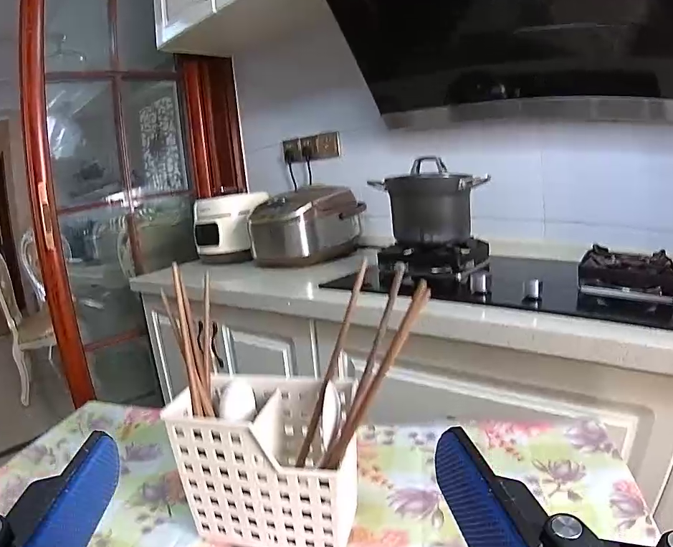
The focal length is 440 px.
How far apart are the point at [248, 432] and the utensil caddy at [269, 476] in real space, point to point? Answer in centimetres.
4.2cm.
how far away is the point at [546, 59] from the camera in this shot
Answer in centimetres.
87.1cm.
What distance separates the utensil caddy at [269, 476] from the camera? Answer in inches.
12.4in.
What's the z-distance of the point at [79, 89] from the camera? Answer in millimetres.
1305mm.
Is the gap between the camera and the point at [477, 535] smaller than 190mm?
Yes.
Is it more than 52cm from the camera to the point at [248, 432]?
No.
